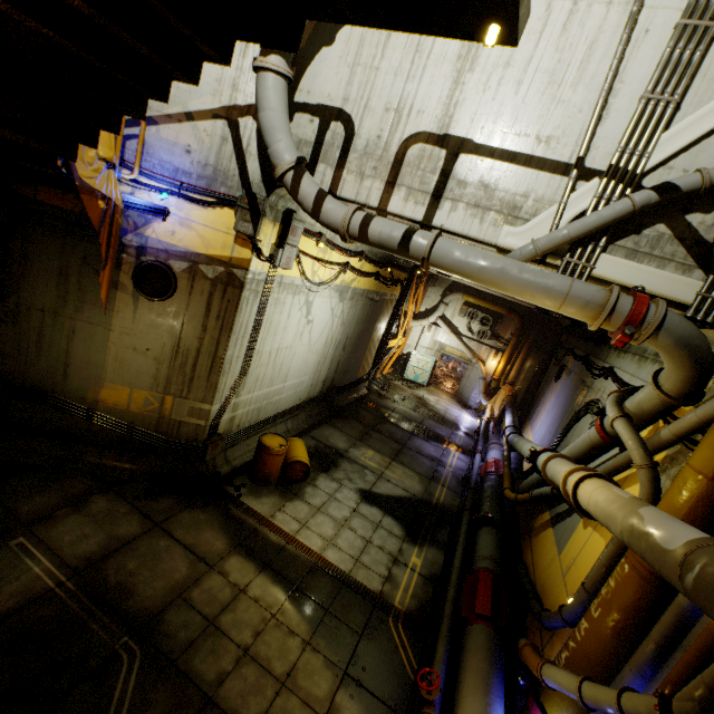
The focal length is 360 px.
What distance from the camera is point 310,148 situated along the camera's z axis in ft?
21.8

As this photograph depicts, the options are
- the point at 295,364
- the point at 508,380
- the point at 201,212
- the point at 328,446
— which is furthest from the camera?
the point at 508,380

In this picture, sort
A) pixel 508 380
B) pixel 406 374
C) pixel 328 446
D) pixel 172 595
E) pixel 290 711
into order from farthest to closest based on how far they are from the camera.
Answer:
pixel 406 374
pixel 508 380
pixel 328 446
pixel 172 595
pixel 290 711

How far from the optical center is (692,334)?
445 cm

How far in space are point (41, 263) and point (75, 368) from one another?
2.17m

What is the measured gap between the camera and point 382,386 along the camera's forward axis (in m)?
21.0

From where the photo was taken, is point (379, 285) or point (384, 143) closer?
point (384, 143)

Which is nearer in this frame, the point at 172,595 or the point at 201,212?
the point at 172,595

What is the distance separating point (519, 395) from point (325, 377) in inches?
566

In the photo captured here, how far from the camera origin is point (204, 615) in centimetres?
603

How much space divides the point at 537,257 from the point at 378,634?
7228 millimetres

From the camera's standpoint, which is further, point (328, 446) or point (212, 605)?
point (328, 446)

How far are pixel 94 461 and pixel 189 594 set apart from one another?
13.2 feet

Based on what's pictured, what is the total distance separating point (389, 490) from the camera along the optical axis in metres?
11.3

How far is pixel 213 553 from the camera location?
7.15m

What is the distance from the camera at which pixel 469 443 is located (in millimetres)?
17328

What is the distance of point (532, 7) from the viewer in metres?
5.11

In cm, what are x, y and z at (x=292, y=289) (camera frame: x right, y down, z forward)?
(-169, -178, 941)

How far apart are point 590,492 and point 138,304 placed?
852cm

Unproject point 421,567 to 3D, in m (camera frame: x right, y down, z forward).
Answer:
(1.57, 5.14, 8.72)

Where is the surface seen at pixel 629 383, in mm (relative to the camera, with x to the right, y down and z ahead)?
(6184, 594, 8094)

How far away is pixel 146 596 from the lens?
600 cm

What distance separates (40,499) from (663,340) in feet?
35.4
